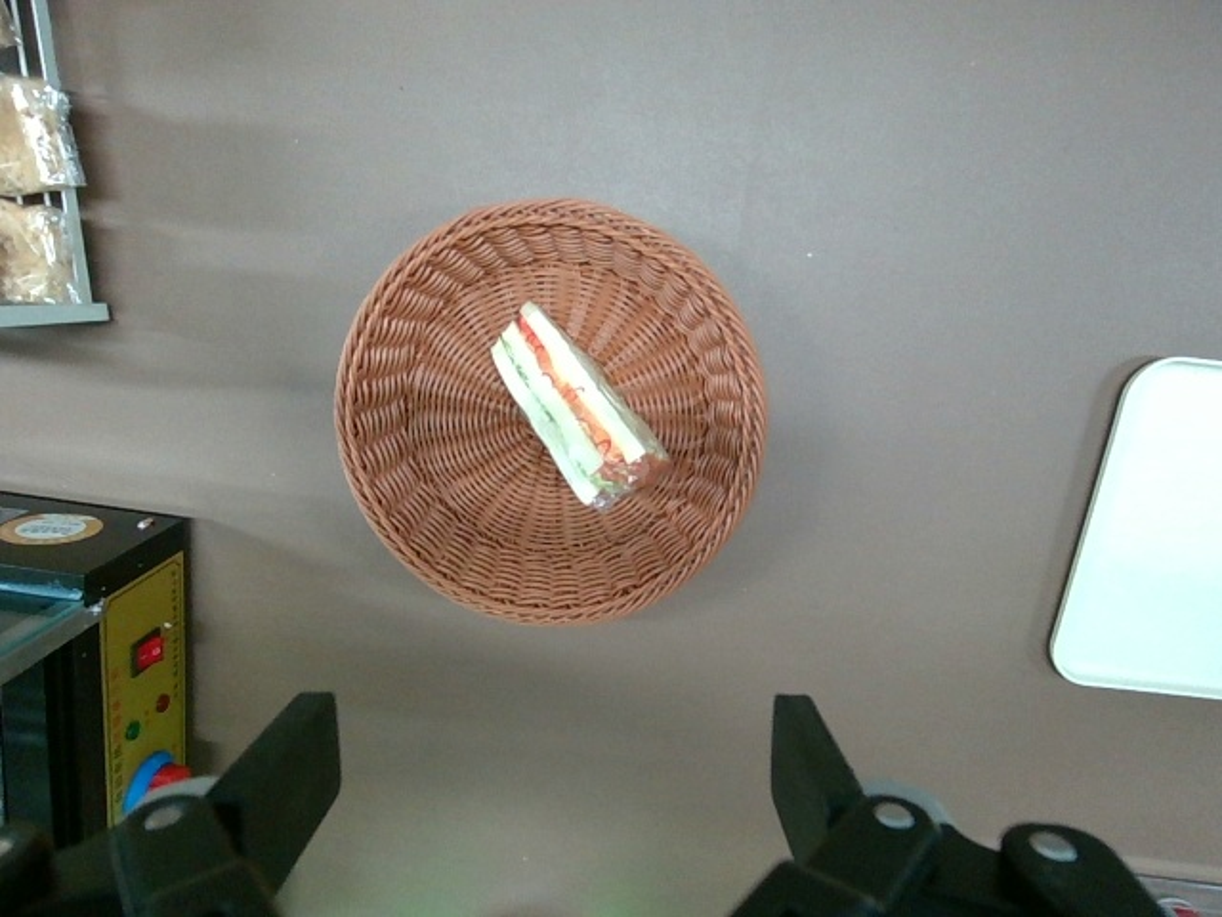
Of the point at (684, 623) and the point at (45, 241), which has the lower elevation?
The point at (684, 623) is lower.
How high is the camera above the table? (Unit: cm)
The camera is at 54.6 centimeters.
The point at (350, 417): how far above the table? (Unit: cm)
Its height is 5.4 centimeters.
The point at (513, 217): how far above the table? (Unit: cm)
Its height is 5.5 centimeters.
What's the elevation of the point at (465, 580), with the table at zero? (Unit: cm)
It's 4.6 centimeters up.
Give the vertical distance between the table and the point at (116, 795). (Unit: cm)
It's 10.3 centimeters up.
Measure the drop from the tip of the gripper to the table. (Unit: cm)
The drop is 40.1 centimeters.
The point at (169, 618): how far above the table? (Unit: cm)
Its height is 3.8 centimeters.
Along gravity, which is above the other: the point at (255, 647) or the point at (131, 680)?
It's the point at (131, 680).
